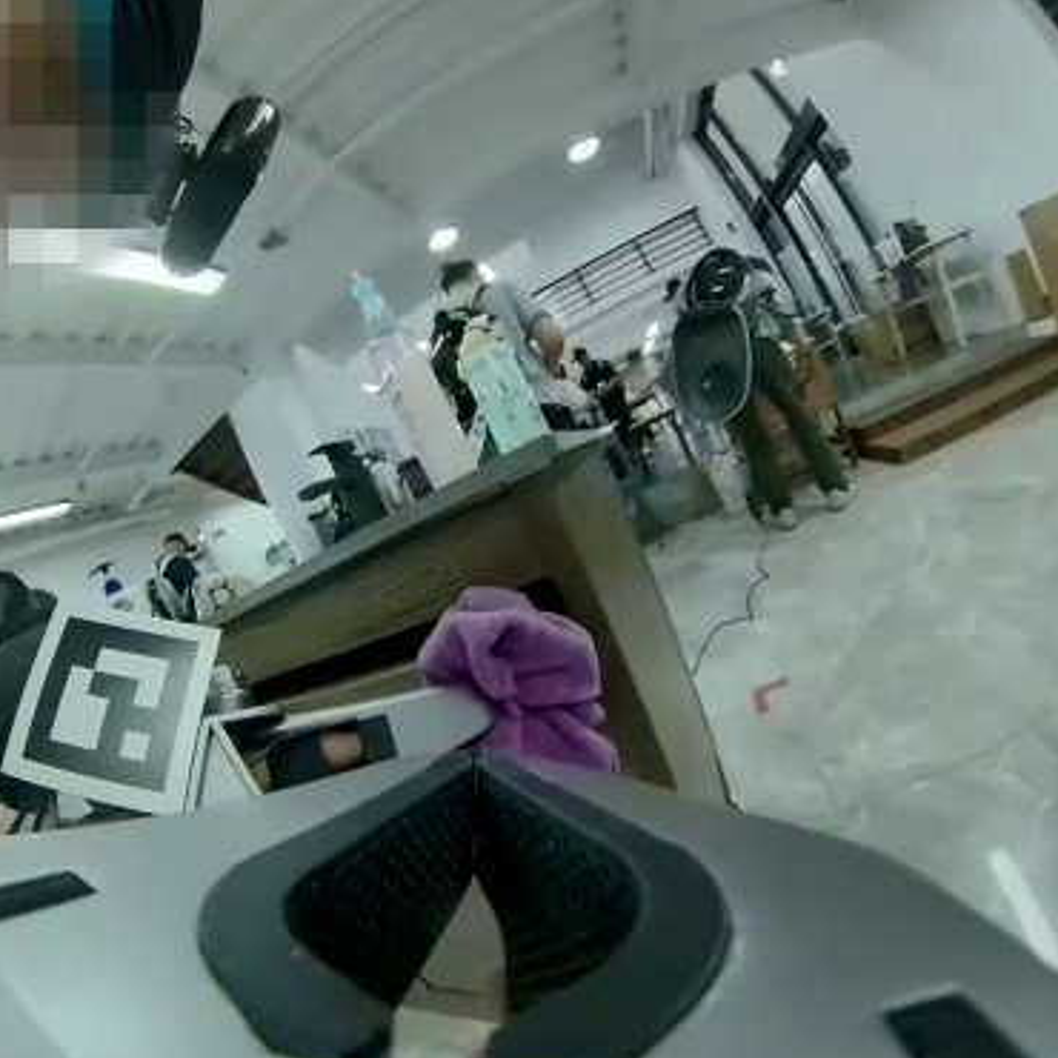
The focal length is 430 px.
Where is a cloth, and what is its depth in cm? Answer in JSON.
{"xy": [521, 656], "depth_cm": 18.5}
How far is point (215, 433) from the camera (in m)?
3.933
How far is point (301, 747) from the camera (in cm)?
14.7
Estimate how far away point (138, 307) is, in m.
2.167
